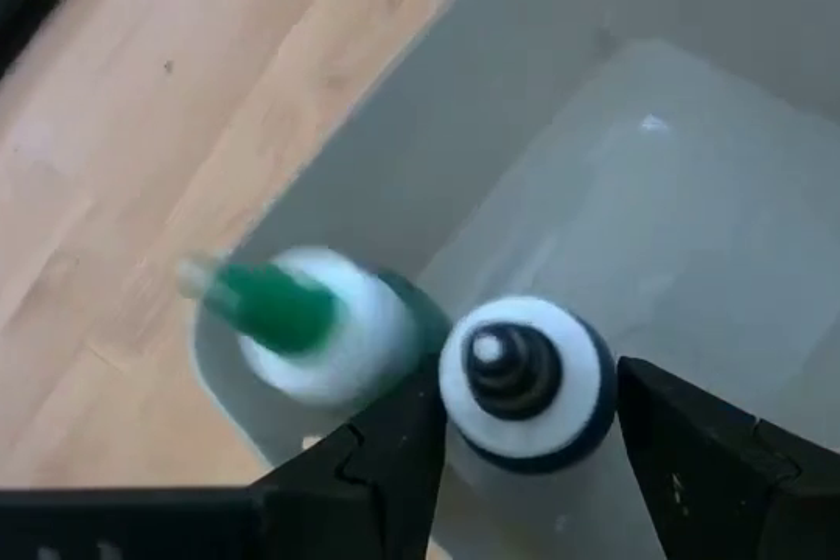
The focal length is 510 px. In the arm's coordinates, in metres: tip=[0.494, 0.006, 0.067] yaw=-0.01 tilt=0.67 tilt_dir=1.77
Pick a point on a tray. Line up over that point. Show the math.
Tray: pixel (727, 234)
Spot straight below the gripper: (528, 373)
Error right in the image ≈ 0.064 m
Error up in the image ≈ 0.054 m
Image right, in the arm's axes = (cos(yaw), sin(yaw)) = (cos(-0.01), sin(-0.01)) = (1.000, -0.010)
Image up, in the arm's axes = (-sin(yaw), cos(yaw)) = (0.010, 1.000)
Move = error right × image right + error up × image up = 0.064 × (1.000, -0.010) + 0.054 × (0.010, 1.000) = (0.065, 0.053) m
Target = tip + move = (0.494, 0.006) + (0.065, 0.053) = (0.559, 0.059) m
Distance to move = √(0.065² + 0.053²) = 0.084 m
Lined up before the move (within 0.02 m)? 0.084 ≥ 0.02, so no
